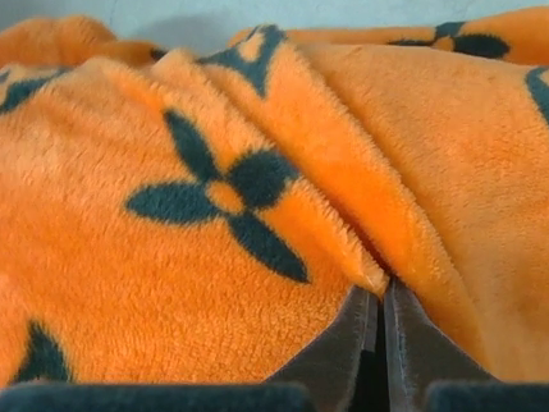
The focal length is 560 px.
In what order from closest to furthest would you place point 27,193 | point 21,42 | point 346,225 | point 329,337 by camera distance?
point 329,337, point 346,225, point 27,193, point 21,42

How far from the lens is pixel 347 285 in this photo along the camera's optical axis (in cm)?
13.8

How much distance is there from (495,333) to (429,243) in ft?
0.118

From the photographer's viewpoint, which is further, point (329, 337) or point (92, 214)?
point (92, 214)

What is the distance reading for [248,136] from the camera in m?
0.154

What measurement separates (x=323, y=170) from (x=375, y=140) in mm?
17

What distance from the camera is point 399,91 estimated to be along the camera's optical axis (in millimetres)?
155

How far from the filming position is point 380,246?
0.440 ft

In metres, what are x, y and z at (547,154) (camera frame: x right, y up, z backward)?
(0.078, 0.015, -0.149)

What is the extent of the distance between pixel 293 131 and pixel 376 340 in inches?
2.70

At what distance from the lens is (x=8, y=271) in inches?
6.74

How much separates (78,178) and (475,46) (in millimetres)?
169

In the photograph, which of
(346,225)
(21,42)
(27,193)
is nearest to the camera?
(346,225)

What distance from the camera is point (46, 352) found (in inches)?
6.37

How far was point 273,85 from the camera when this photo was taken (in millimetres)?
161

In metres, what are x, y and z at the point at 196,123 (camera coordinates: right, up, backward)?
(-0.021, 0.023, -0.166)

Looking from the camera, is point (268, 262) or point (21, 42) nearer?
point (268, 262)

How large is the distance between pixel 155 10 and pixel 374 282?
26.2 centimetres

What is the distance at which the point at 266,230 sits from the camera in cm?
15.1

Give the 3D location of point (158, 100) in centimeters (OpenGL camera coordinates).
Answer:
(-3.3, 3.1, -17.6)

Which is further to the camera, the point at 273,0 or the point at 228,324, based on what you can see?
the point at 273,0

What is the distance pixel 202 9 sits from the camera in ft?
1.072

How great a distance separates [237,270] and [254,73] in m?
0.058
